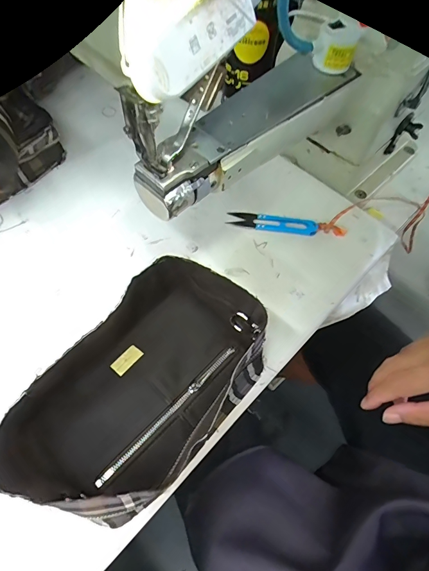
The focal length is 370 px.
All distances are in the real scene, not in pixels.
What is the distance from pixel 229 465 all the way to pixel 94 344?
218 millimetres

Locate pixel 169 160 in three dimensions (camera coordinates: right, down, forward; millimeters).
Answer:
(-32, -90, 267)

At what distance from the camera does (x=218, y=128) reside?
30.3 centimetres

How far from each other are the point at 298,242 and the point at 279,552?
1.008ft

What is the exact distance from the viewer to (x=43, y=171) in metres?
0.459

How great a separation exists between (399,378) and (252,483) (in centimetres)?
19.2

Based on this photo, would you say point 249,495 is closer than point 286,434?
Yes

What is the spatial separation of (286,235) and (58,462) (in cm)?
30.9

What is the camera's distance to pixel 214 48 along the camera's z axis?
6.68 inches

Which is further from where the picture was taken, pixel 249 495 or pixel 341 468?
pixel 341 468

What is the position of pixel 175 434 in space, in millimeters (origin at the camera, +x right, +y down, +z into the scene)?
(-32, 124, 308)

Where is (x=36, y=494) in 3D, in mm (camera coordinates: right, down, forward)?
(-116, 137, 241)

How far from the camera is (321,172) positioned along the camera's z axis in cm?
45.8

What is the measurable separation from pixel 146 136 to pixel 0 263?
25.6cm

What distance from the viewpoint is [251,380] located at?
1.095 feet

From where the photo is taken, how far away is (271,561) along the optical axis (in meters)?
0.336

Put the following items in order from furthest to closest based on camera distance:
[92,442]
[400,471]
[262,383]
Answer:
[400,471] > [262,383] > [92,442]

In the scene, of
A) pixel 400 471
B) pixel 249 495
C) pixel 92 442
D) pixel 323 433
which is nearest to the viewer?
pixel 92 442

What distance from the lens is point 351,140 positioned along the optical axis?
398 mm

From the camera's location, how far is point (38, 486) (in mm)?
253

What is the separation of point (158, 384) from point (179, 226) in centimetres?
18.5

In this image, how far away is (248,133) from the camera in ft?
0.985

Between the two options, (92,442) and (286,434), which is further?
(286,434)
